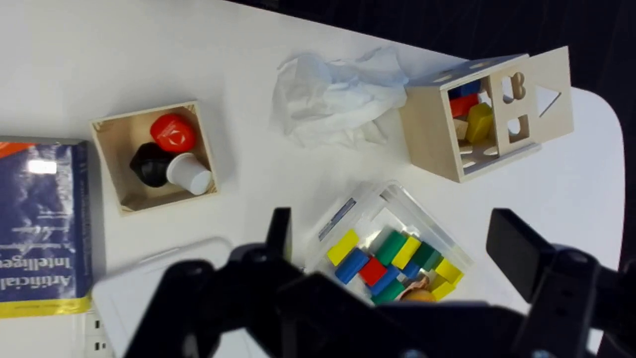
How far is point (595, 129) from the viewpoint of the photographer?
71.9 centimetres

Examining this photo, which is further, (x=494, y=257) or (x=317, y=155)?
(x=317, y=155)

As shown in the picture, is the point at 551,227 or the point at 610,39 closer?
the point at 551,227

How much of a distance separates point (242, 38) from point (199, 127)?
150mm

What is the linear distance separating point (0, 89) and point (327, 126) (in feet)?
1.411

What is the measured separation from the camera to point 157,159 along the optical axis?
19.33 inches

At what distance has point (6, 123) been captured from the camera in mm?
482

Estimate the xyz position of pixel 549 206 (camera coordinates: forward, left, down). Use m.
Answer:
(0.732, -0.460, 0.053)

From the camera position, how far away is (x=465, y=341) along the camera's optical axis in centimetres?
8.4

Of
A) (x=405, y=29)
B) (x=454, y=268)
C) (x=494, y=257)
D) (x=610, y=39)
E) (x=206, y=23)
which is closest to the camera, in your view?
(x=494, y=257)

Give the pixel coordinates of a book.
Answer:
[39, 198]

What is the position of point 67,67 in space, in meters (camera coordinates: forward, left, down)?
(0.485, 0.336, -0.150)

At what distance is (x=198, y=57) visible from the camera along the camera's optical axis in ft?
1.709

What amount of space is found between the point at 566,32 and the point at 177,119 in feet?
5.684

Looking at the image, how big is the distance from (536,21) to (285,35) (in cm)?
140.1

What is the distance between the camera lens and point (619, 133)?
738 millimetres

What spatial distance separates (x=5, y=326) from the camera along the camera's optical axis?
0.528 metres

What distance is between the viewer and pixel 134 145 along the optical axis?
1.697 feet
